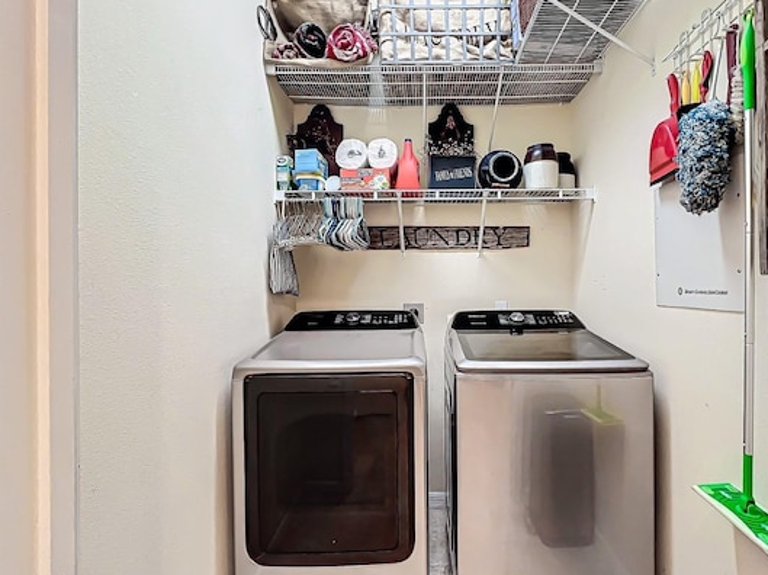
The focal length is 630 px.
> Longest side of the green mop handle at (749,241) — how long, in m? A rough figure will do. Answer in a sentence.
The longest visible dimension of the green mop handle at (749,241) is 1.2m.
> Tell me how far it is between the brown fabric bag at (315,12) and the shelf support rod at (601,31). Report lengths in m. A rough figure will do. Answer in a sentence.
The distance from the brown fabric bag at (315,12) to the shelf support rod at (601,31) is 1.1m.
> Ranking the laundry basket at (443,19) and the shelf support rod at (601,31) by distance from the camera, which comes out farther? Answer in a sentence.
In this photo, of the laundry basket at (443,19) and the shelf support rod at (601,31), the more distant one is the laundry basket.
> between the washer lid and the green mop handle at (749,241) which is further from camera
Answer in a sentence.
In terms of distance to the camera, between the washer lid and the green mop handle at (749,241) the larger belongs to the washer lid.
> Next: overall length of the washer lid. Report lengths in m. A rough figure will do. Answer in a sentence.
Judging from the image, the washer lid is about 0.7m long.
